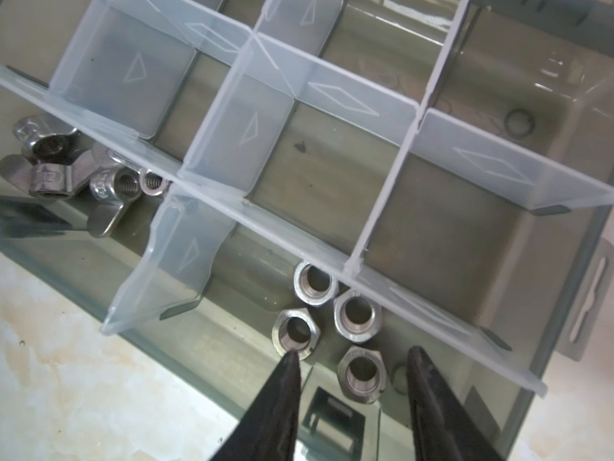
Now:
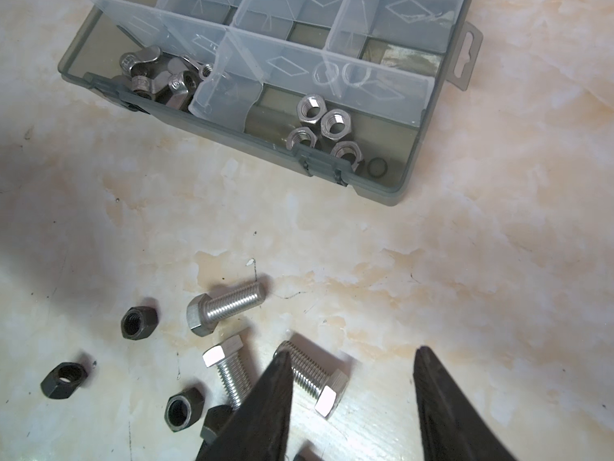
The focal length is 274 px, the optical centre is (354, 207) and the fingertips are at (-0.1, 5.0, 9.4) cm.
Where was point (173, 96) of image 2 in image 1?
[100, 206]
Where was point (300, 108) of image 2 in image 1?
[297, 279]
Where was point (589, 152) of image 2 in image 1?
out of view
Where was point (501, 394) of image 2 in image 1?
out of view
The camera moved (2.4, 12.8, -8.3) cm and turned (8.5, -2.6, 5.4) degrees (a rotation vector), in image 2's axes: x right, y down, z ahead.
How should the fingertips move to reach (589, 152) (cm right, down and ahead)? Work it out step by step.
Match in image 1: out of view, so can't triangulate
Depth ~ 19.0 cm
Right of the camera ~ 16.4 cm
Down from the camera ~ -3.5 cm
Offset = (right, down, depth) - fingertips = (16.4, -3.5, 19.0) - (-0.1, 5.0, 9.4) = (16.5, -8.5, 9.6) cm
Between the fingers? no
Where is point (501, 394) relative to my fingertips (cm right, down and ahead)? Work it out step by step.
Match in image 1: out of view, so can't triangulate
Depth ~ 16.7 cm
Right of the camera ~ 9.0 cm
Down from the camera ~ 10.7 cm
Offset = (right, down, depth) - fingertips = (9.0, 10.7, 16.7) - (-0.1, 5.0, 9.4) = (9.1, 5.7, 7.3) cm
Between the fingers? no
